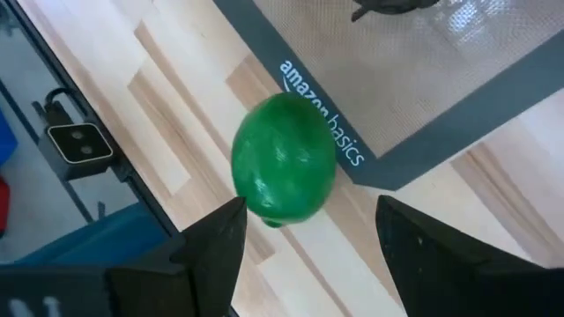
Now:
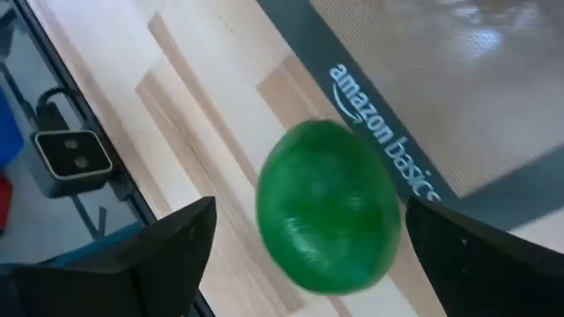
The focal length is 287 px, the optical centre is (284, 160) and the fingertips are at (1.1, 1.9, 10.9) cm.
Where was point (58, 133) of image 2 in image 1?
[65, 126]
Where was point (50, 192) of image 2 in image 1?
[65, 175]
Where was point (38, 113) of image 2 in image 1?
[46, 110]
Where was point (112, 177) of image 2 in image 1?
[113, 161]
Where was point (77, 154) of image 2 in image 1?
[82, 143]
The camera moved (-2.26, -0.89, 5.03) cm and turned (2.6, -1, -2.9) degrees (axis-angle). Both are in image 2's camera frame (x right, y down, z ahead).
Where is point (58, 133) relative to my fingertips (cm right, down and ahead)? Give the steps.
Same point in image 1: (65, 126)
Lens distortion: small
Corrected for the turn = (65, 126) rotated by (-2.6, 1, 2.9) degrees = (76, 129)
Disparity in x = 76 − 58 = 18 px
Pixels from centre = 76 − 284 = -208 px
Depth = (focal length × move right − pixels from centre × move ahead) ÷ disparity = (287 × (-2.26) − (-208) × 5.03) ÷ 18 = (-648.62 − (-1046.24)) ÷ 18 = 397.62 ÷ 18 = 22.1 cm
Right of the camera ≈ -17.6 cm
Down from the camera ≈ -2.2 cm
Offset = (right, down, depth) − fingertips = (-17.6, -2.2, 22.1) − (1.1, 1.9, 10.9) = (-18.7, -4.1, 11.2) cm
If I closed now, would that point be between the fingertips? no
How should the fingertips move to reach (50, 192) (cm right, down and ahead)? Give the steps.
Same point in image 1: (65, 175)
Lens distortion: small
Corrected for the turn = (65, 175) rotated by (-2.6, 1, 2.9) degrees = (71, 177)
Disparity in x = 71 − 50 = 21 px
Pixels from centre = 71 − 284 = -213 px
Depth = (focal length × move right − pixels from centre × move ahead) ÷ disparity = (287 × (-2.26) − (-213) × 5.03) ÷ 21 = (-648.62 − (-1071.39)) ÷ 21 = 422.77 ÷ 21 = 20.1 cm
Right of the camera ≈ -16.7 cm
Down from the camera ≈ 2.2 cm
Offset = (right, down, depth) − fingertips = (-16.7, 2.2, 20.1) − (1.1, 1.9, 10.9) = (-17.8, 0.3, 9.2) cm
If I closed now, would that point be between the fingertips? no
